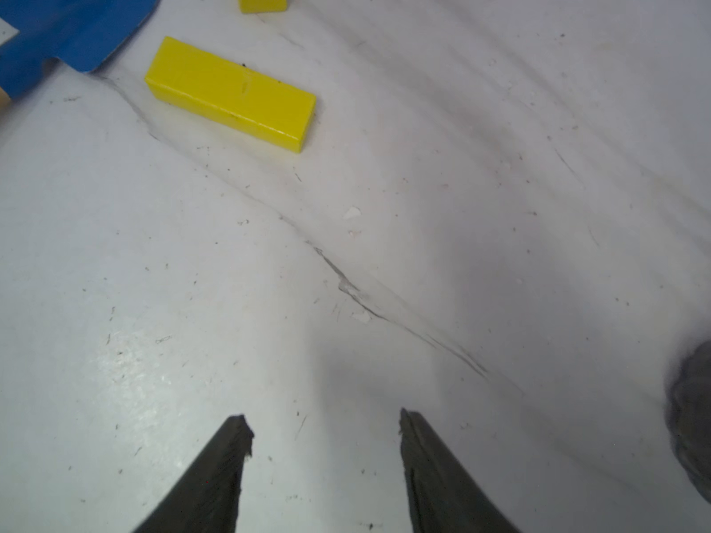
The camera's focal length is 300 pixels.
dist the surface at <30, 103> to the surface at <182, 108>? Report lengths in inches. No need to be exact. Number only.
Answer: 3
Range to the surface at <30, 103>? Report lengths in inches. No need to be exact. Number only.
Answer: 6
I need the actual distance from the surface at <301, 454> to the whole yellow bar located at <230, 94>, not the on-screen one. Report lengths in inches. No need to be exact. Number only.
Answer: 7
